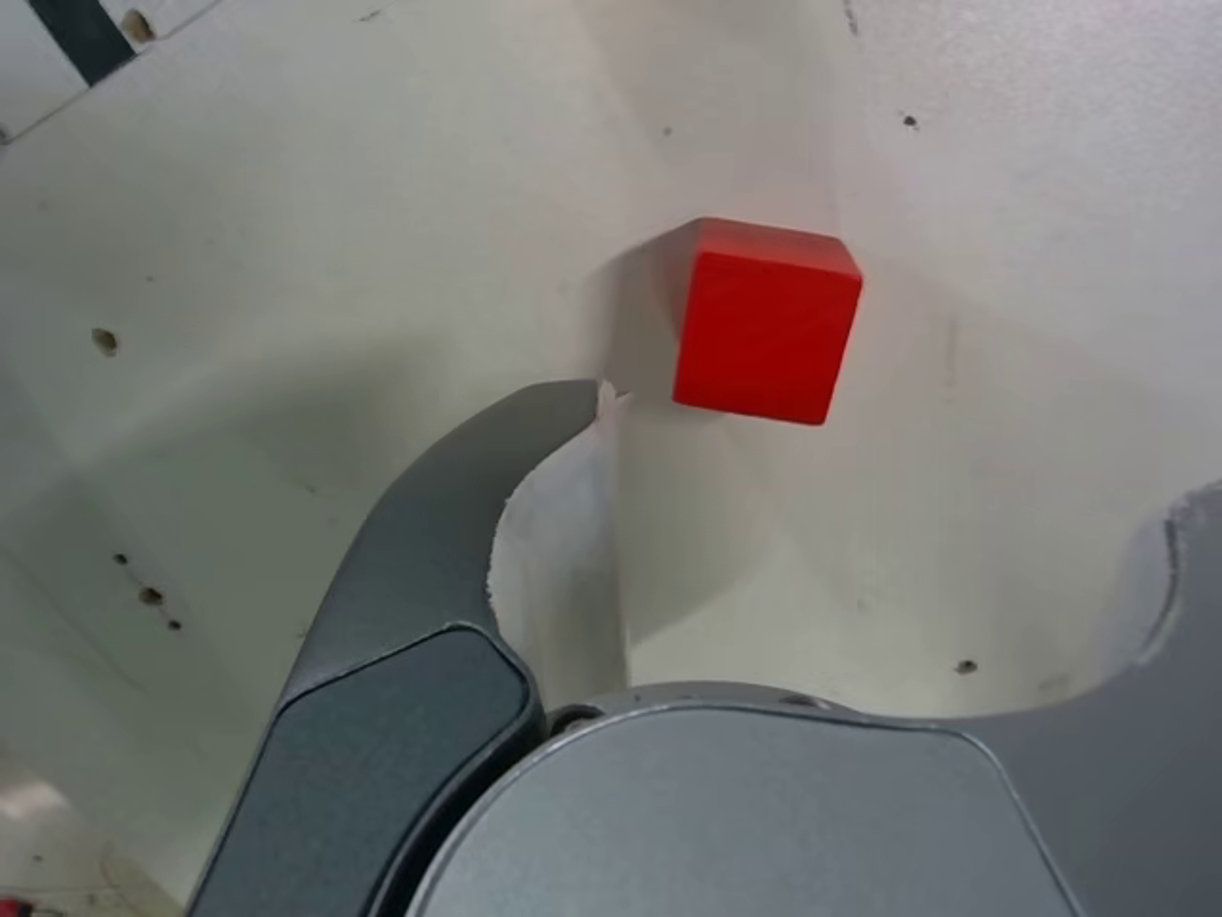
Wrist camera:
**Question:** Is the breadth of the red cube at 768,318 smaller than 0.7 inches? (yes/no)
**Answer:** No

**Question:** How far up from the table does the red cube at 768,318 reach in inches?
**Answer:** 1.6 inches

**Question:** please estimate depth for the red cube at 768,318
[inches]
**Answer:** 7.1 inches

